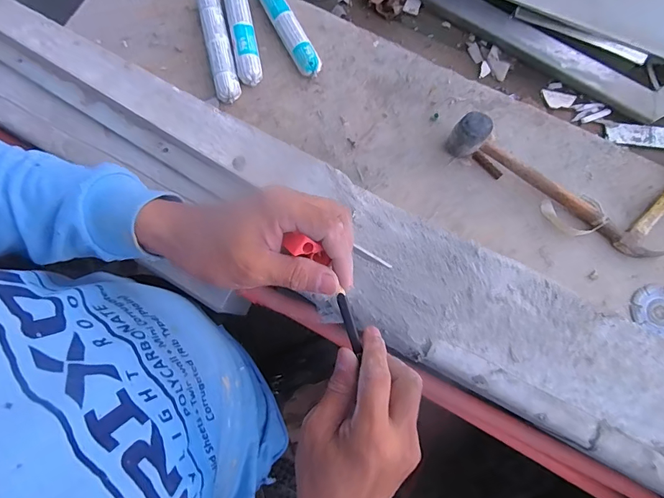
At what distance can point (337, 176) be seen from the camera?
0.405m

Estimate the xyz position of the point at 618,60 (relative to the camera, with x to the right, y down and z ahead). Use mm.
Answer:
(1128, -740, 1554)

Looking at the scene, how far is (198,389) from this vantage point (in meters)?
0.322

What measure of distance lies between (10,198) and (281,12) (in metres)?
0.772

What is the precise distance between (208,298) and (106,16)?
2.847 feet

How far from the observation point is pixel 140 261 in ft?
1.400

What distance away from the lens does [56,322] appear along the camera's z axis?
25.2cm

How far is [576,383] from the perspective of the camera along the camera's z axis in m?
0.351

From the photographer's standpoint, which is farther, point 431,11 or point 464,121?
point 431,11

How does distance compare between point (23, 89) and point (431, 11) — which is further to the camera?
point (431, 11)

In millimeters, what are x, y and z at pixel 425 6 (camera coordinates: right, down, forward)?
(416, -1077, 1758)

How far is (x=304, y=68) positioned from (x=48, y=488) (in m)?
0.843

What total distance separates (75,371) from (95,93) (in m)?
0.316

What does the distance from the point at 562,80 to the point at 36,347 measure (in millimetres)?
1920

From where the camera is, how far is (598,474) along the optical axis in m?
0.439

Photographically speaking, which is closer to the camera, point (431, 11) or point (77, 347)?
point (77, 347)

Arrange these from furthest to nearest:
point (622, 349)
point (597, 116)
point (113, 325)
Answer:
1. point (597, 116)
2. point (622, 349)
3. point (113, 325)

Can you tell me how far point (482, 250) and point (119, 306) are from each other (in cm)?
32.7

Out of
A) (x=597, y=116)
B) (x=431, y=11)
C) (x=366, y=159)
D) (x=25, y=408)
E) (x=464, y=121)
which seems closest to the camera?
(x=25, y=408)

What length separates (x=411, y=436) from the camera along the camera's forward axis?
0.873 ft

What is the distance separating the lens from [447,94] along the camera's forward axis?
2.806ft

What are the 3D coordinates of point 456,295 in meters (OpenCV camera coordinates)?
(0.116, 0.043, 0.370)

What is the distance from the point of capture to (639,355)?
0.355 meters
